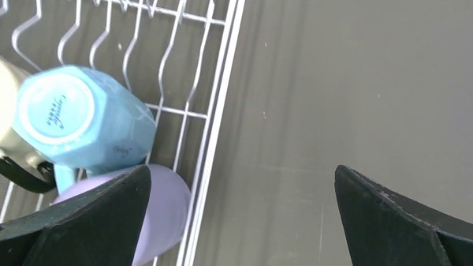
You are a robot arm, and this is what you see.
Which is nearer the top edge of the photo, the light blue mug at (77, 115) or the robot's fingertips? The light blue mug at (77, 115) is closer to the top edge than the robot's fingertips.
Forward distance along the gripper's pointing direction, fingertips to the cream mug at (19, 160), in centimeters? That'd be 5.5 cm.
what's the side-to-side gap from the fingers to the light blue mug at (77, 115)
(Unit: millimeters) Estimate: 110 mm to the left.
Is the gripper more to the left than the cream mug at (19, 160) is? no
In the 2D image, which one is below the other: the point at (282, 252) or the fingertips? In the 2D image, the point at (282, 252) is below the fingertips.
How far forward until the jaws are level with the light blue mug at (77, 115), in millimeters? Around 57 mm forward.
